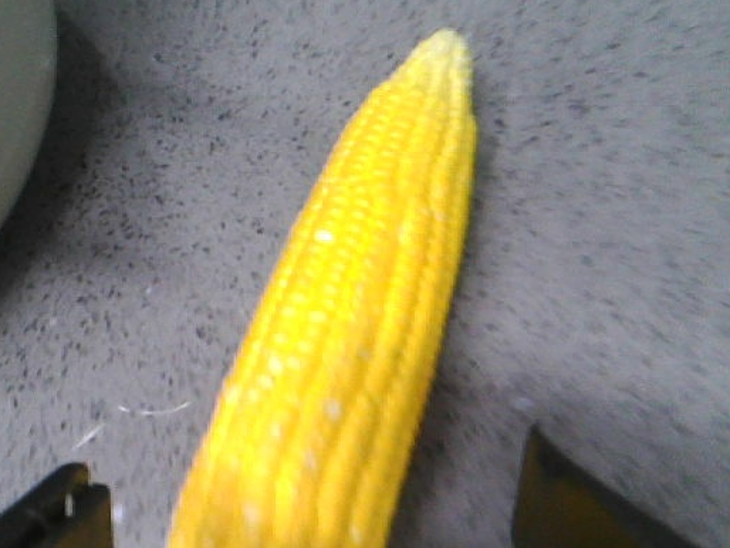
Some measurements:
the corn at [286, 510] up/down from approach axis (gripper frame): down: 2.2 cm
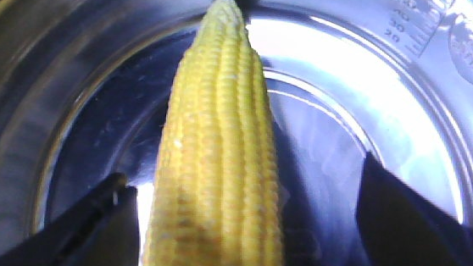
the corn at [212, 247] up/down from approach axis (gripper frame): down: 1.5 cm
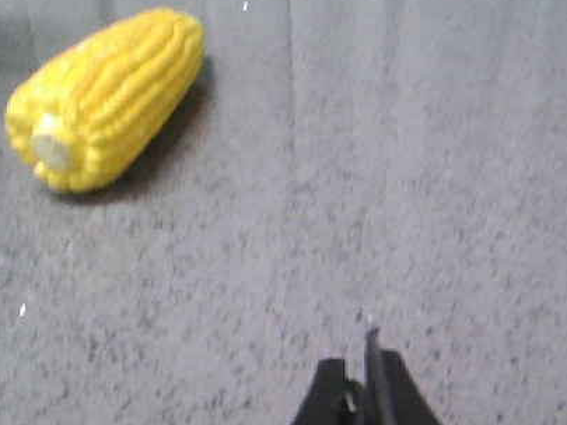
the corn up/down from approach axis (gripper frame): up: 1.4 cm
